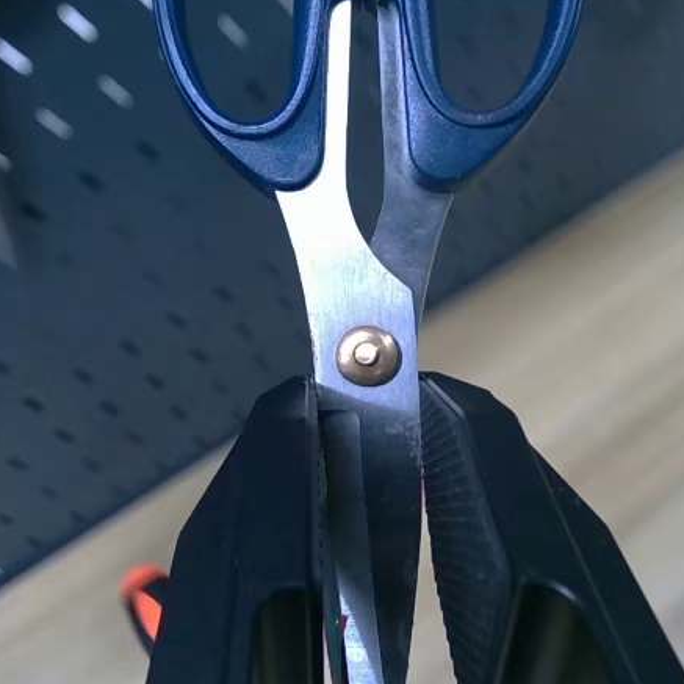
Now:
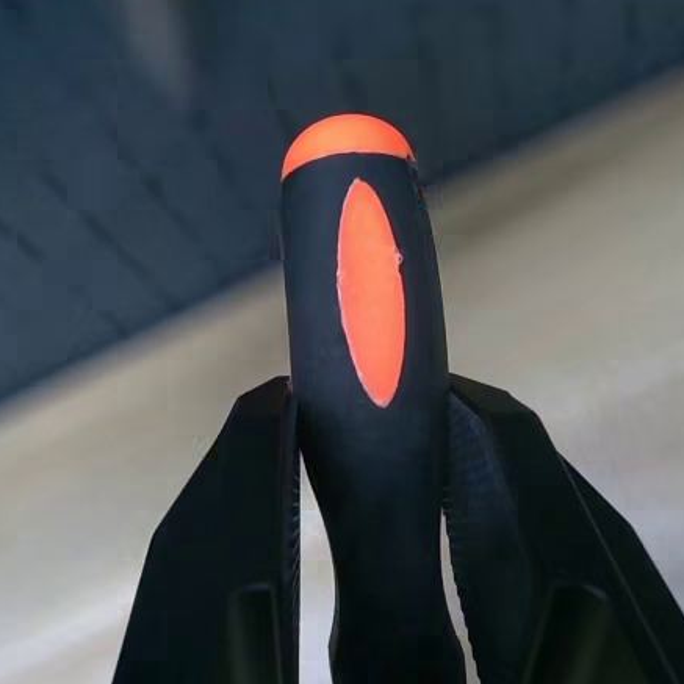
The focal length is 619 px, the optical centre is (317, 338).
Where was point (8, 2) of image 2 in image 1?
out of view
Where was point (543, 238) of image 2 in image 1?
hidden
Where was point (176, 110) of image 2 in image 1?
[40, 343]
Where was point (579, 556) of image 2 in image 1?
on the gripper
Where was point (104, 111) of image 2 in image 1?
out of view
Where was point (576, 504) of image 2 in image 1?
on the gripper
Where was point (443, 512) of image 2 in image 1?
on the gripper
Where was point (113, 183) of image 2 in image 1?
out of view
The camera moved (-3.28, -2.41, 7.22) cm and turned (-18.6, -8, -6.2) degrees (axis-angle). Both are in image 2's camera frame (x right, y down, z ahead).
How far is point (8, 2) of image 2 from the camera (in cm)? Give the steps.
Match in image 1: out of view, so can't triangulate
Depth ≈ 15.2 cm
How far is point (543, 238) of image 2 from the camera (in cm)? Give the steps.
Match in image 1: hidden, so can't triangulate
Depth ≈ 23.5 cm
